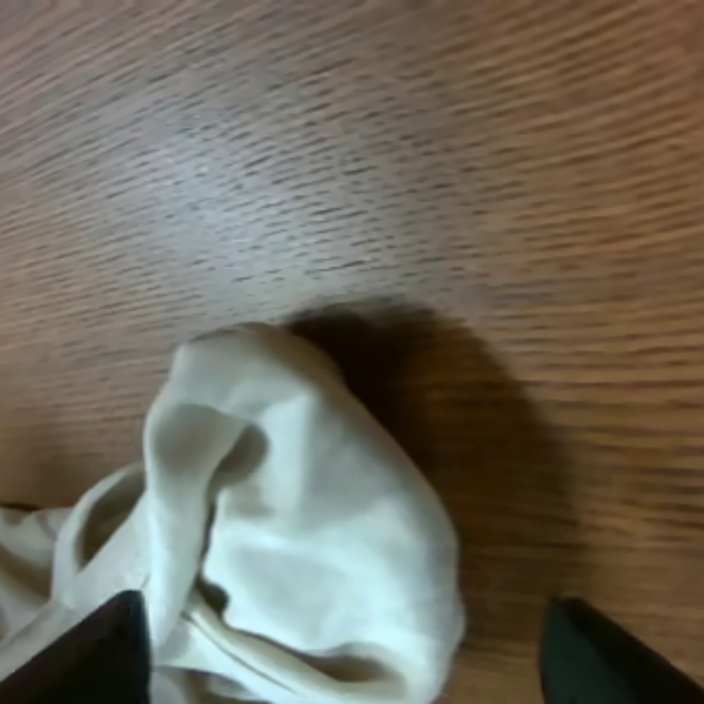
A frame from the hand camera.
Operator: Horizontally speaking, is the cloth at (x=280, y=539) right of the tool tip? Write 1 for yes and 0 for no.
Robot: 0
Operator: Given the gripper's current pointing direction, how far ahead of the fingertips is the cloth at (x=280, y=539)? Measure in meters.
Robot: 0.033
